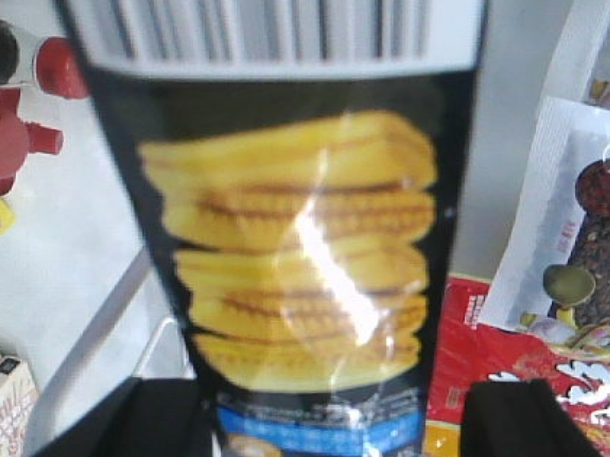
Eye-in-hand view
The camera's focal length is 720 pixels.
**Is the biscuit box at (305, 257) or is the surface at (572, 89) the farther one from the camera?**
The surface at (572, 89).

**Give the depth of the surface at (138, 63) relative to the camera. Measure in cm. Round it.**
6 cm.

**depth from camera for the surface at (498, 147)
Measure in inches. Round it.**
16 in.

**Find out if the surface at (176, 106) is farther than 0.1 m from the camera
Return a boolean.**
False

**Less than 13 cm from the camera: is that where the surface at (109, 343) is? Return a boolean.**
False

